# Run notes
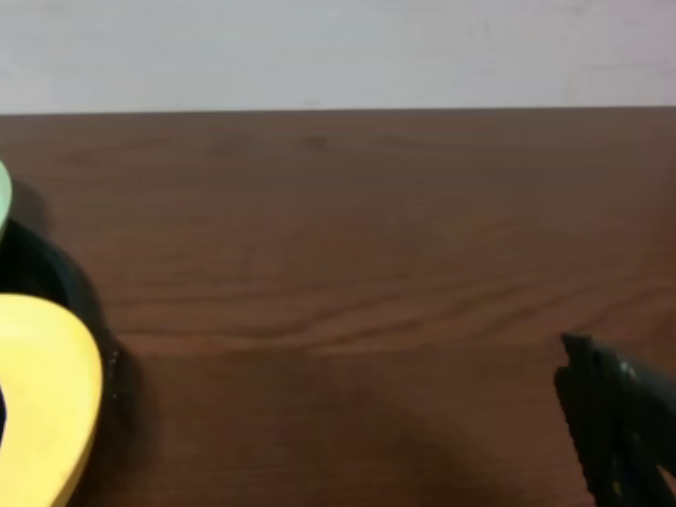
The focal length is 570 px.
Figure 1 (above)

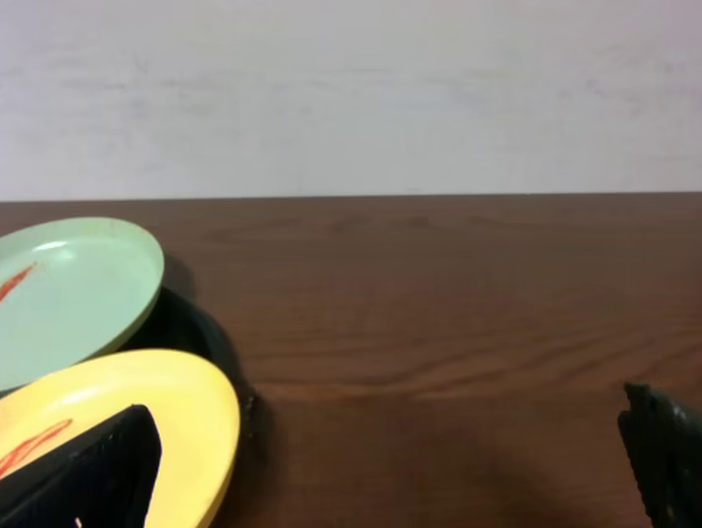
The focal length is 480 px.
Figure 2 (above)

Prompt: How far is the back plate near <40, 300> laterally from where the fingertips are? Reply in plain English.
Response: Relative to the jaws, the side-to-side position of the back plate near <40, 300> is 28.4 centimeters left.

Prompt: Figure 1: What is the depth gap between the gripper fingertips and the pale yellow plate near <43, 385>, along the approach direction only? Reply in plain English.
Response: The fingertips would draw level with the pale yellow plate near <43, 385> after a forward move of 14.3 centimeters.

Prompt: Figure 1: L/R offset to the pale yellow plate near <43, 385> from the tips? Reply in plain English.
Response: The off-center distance of the pale yellow plate near <43, 385> from the gripper centerline is 11.1 centimeters left.

